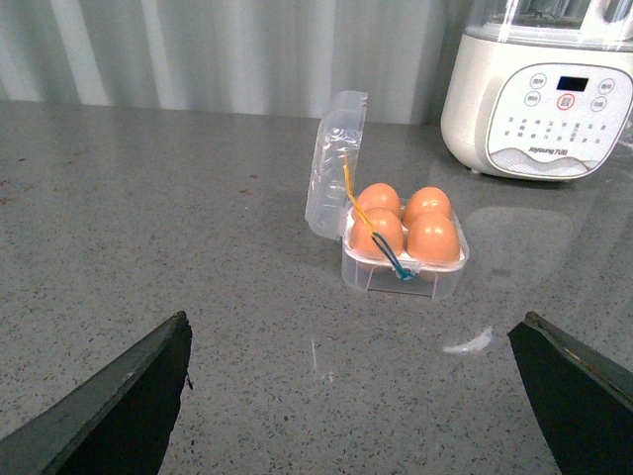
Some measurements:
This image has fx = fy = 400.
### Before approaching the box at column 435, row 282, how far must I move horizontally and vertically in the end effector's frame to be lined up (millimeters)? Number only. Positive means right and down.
[86, 113]

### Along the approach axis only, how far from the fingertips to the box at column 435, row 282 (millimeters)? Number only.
177

